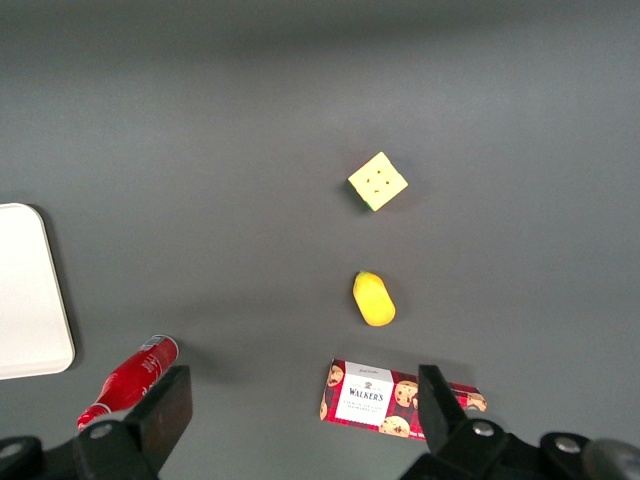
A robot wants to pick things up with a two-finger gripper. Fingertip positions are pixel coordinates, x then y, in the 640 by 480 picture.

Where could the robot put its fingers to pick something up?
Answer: [[352, 199], [396, 164]]

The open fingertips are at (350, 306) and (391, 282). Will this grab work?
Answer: Yes

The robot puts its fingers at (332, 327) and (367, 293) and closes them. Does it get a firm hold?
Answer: No

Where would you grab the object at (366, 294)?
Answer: [[352, 306], [392, 287]]

